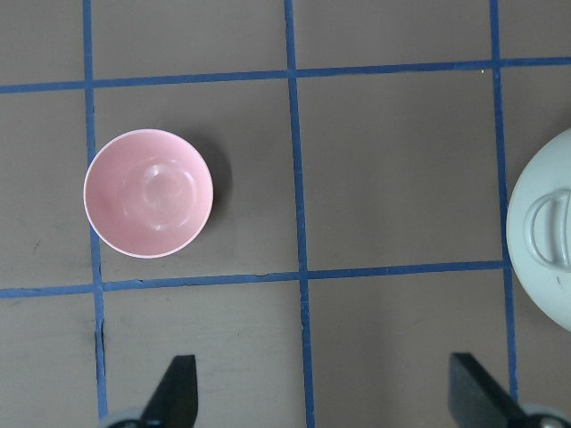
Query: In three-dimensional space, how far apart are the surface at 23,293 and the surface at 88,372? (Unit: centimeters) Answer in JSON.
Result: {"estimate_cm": 11.9}
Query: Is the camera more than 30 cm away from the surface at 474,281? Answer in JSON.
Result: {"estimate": true}
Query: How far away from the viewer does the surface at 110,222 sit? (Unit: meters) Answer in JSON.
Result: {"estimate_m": 0.448}
